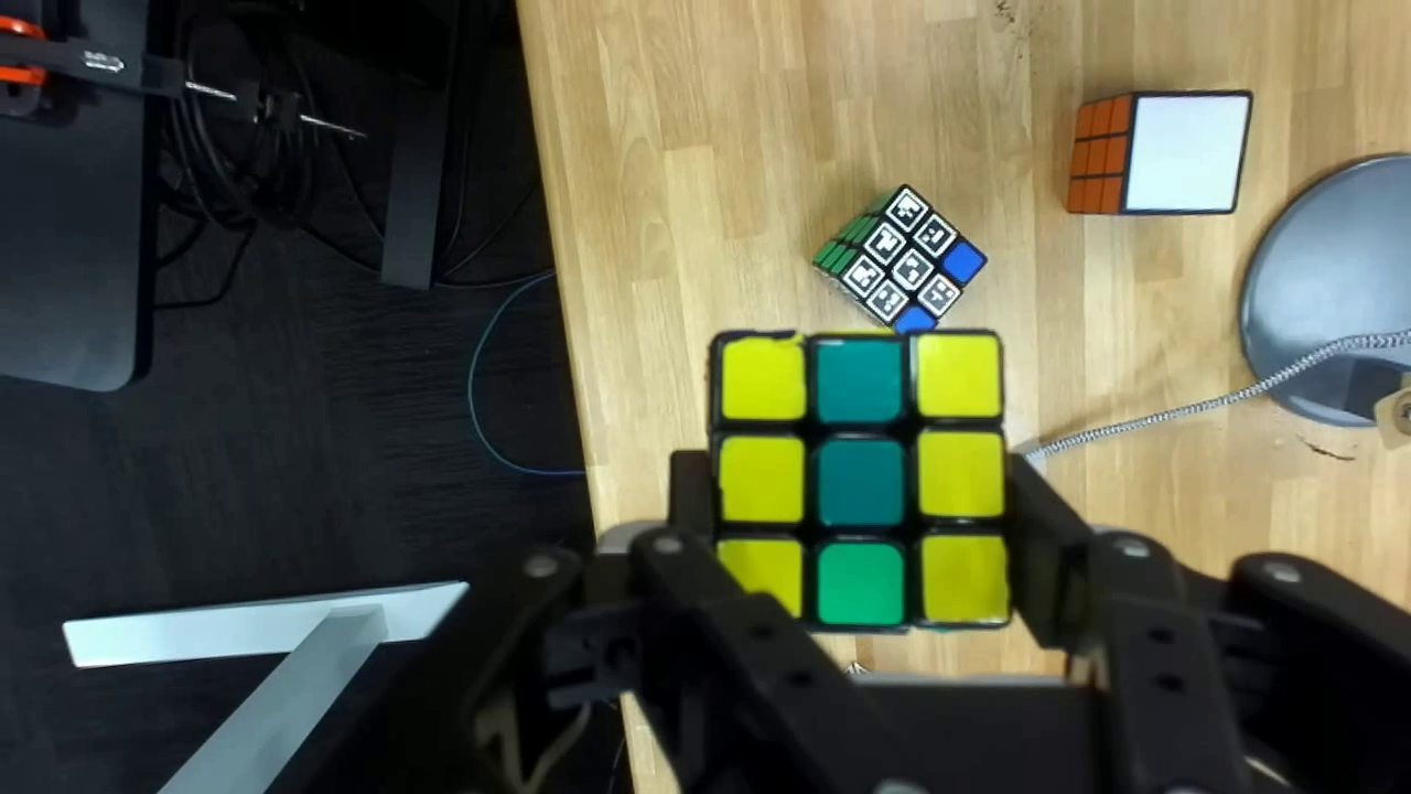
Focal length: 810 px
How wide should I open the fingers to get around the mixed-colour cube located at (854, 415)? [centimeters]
5 centimeters

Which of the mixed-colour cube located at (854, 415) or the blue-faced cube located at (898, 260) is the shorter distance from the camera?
the mixed-colour cube

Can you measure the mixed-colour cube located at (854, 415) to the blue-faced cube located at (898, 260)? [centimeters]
25 centimeters

